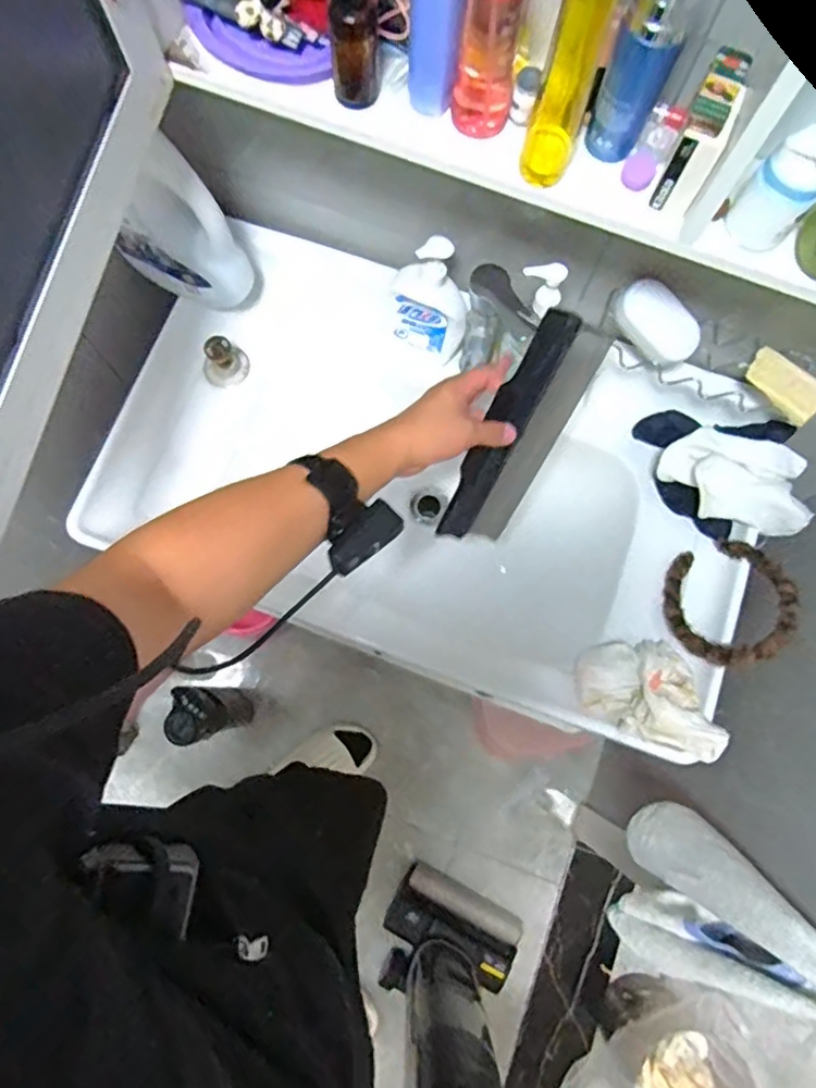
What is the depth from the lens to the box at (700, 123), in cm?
45.6
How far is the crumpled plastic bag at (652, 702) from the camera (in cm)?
71.5
